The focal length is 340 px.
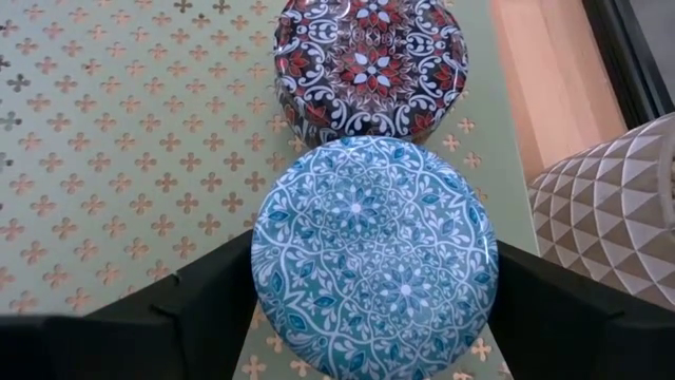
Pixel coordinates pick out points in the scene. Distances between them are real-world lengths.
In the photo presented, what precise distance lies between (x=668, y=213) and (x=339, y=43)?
0.173m

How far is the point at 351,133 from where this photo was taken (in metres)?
0.097

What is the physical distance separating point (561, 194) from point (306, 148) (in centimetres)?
18.9

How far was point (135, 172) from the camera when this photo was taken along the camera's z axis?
0.124 meters

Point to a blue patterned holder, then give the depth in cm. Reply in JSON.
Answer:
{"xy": [374, 253], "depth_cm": 8.3}

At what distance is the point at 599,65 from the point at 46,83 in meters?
0.443

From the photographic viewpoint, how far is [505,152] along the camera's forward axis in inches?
5.71

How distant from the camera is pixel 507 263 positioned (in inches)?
3.31

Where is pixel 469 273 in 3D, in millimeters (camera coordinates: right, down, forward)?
(33, 21, 84)

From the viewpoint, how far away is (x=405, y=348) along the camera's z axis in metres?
0.080

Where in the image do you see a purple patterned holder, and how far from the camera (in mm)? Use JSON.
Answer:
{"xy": [369, 63], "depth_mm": 104}

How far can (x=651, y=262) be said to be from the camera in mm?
167

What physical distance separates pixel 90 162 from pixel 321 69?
0.092 metres

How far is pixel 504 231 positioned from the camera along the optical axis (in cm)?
13.5

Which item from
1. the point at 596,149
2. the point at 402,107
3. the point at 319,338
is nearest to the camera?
the point at 319,338

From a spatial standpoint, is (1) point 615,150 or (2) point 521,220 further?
(1) point 615,150

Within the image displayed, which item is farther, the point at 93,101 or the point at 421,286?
the point at 93,101

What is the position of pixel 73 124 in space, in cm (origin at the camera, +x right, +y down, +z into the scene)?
(-9.8, -2.5, 12.6)

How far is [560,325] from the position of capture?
6.8cm
